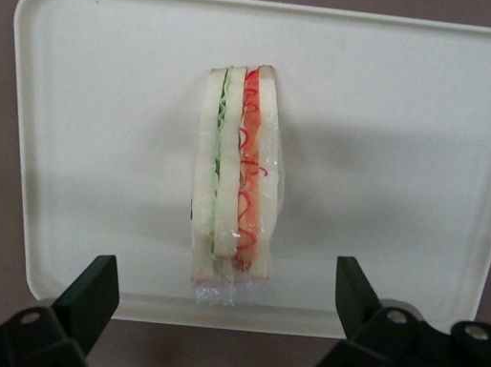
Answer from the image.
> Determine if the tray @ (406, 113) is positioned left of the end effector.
No
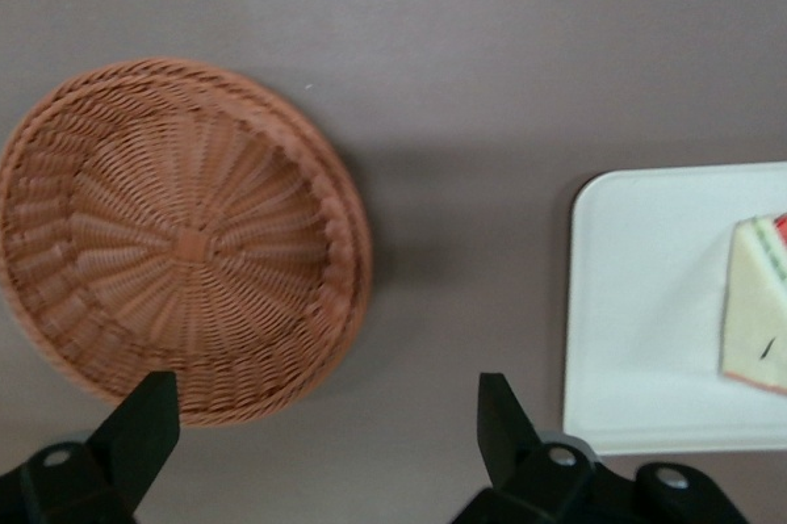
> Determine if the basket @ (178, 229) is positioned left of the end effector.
Yes
